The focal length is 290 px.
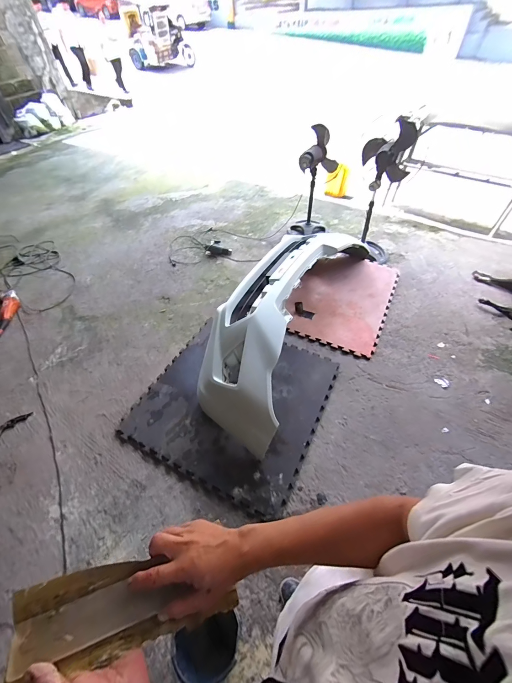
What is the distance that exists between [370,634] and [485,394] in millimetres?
1921

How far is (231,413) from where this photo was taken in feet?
4.863

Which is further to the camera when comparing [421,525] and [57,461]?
[57,461]

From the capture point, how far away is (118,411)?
1.684 metres

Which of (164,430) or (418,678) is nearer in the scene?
(418,678)

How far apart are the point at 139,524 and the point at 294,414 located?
3.003ft

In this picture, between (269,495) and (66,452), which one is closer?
(269,495)

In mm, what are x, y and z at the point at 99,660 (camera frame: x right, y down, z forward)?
(-188, 384, 351)

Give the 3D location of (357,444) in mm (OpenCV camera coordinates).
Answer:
(541, 549, 1554)

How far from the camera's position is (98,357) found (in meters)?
1.962

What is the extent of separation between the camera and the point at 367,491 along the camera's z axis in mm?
1407

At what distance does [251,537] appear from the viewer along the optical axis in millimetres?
420

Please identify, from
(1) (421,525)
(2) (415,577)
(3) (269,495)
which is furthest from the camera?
(3) (269,495)

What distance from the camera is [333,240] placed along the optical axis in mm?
2056

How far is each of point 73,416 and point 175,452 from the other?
2.152ft

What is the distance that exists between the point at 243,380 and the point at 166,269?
5.267 feet

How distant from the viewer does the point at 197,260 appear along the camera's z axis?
2.631 meters

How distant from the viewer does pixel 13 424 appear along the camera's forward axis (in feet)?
5.339

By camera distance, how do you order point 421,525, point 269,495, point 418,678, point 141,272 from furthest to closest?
point 141,272
point 269,495
point 421,525
point 418,678

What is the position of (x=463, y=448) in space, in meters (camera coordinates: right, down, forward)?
(1.083, 0.560, 1.525)

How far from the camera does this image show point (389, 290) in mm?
2280

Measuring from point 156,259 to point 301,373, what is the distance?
1.719 meters

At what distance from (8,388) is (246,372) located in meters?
1.536
